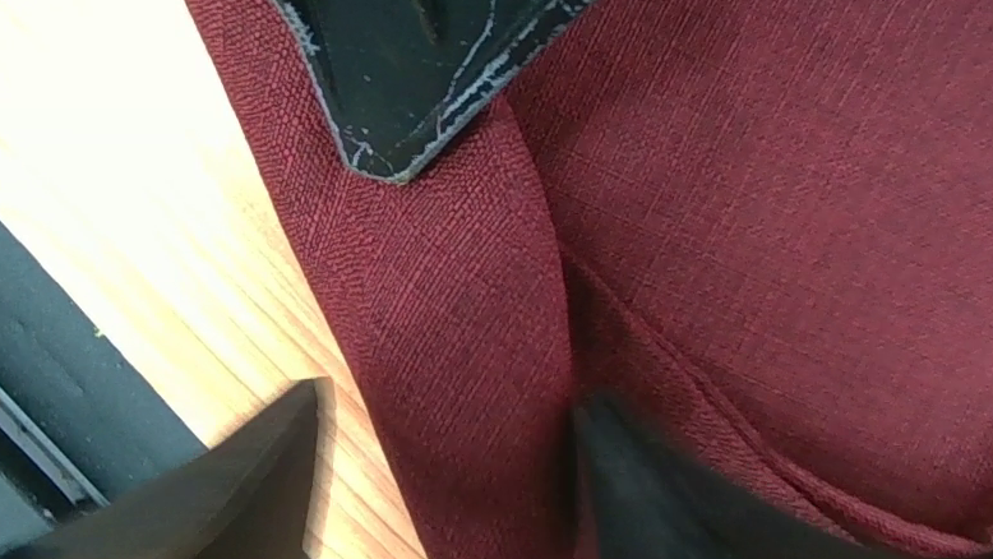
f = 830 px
Gripper needs to go left or right to reach the cloth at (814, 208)?
Right
Project the fingertip-to-cloth vector onto the approach axis: how long is it?
40 mm
